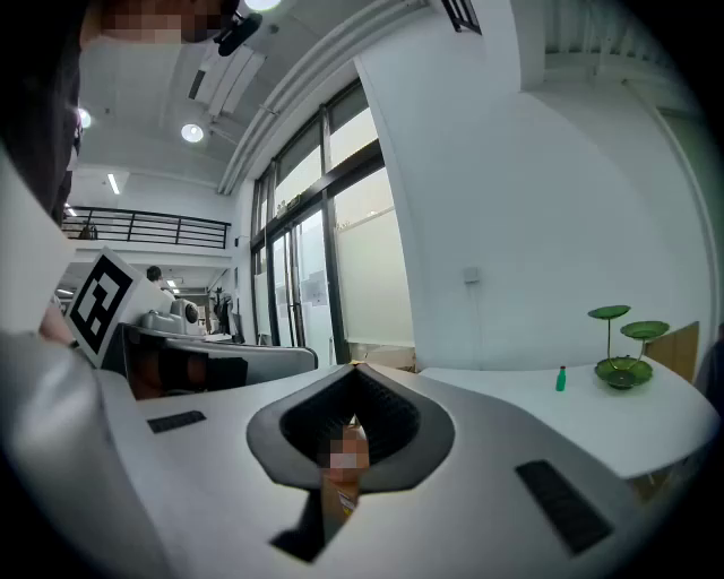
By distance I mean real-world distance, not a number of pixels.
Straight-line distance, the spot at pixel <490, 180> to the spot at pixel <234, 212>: 569 cm.
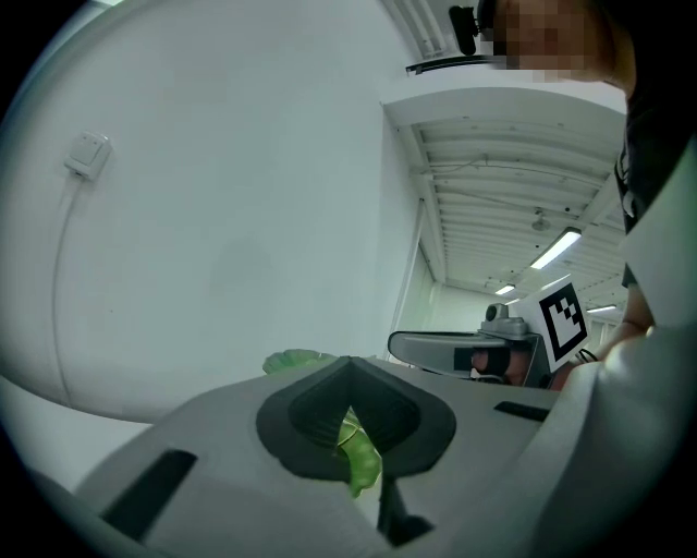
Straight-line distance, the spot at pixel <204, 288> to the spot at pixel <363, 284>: 80 cm.
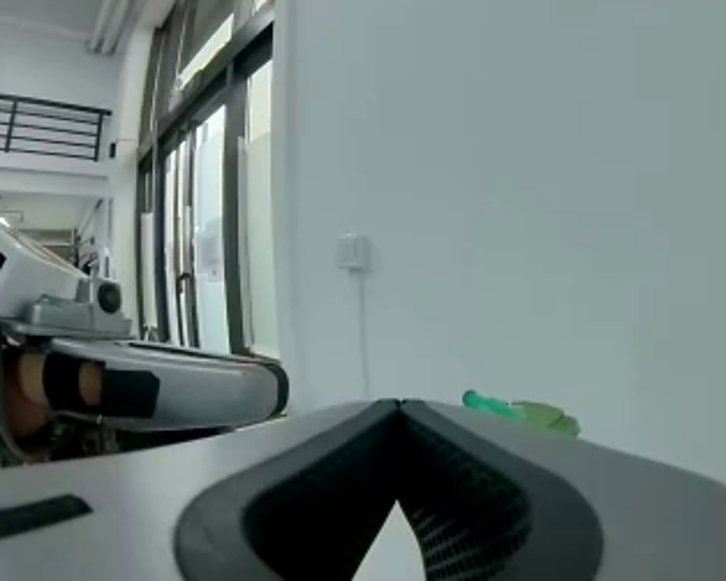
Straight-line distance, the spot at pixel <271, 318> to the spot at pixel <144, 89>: 416 cm.
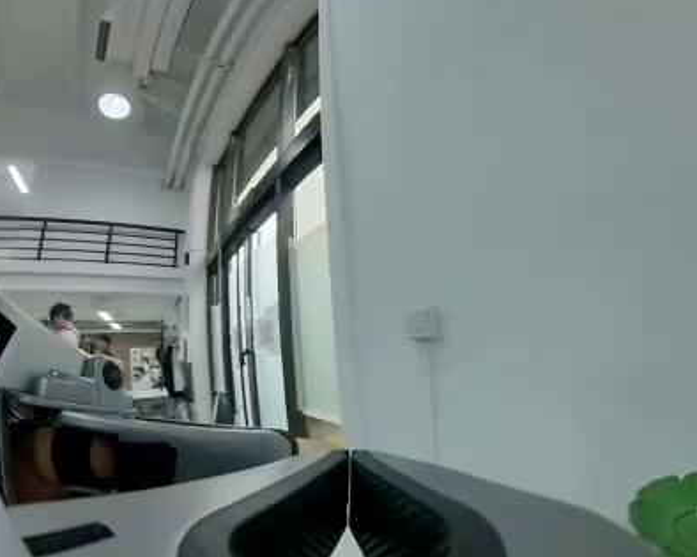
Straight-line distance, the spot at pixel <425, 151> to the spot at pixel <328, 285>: 106 cm.
